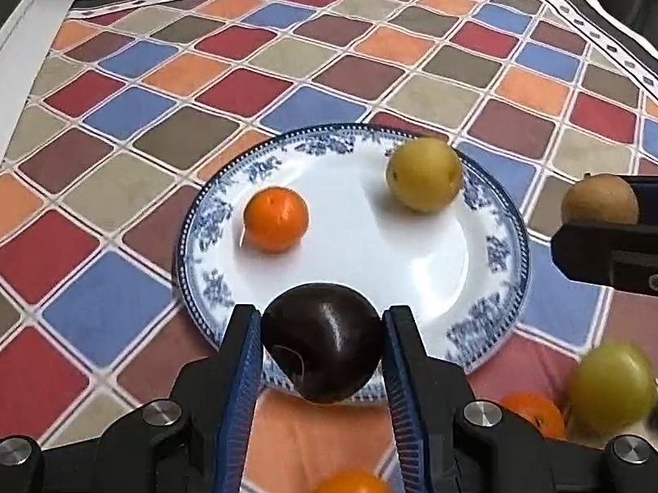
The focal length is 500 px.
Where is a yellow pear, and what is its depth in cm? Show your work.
Position in the image: (422, 172)
Edge pixels: (390, 194), (459, 156)
Size in the image = √((459 - 390)² + (194 - 156)²) = 79 px
Physical size ≈ 5.2 cm
Distance from the camera = focal length × physical size / size in the image = 500 × 5.2 / 79 = 32.9 cm
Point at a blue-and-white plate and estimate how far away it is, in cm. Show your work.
Position in the image: (507, 257)
Edge pixels: (184, 225), (528, 257)
Size in the image = √((528 - 184)² + (257 - 225)²) = 345 px
Physical size ≈ 21.8 cm
Distance from the camera = focal length × physical size / size in the image = 500 × 21.8 / 345 = 31.6 cm
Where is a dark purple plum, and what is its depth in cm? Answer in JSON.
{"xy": [322, 352], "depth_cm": 10.9}
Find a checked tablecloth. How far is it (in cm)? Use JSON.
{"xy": [327, 63], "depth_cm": 48.3}
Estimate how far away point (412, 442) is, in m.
0.08
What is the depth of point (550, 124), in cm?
41.3
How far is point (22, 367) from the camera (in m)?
0.25
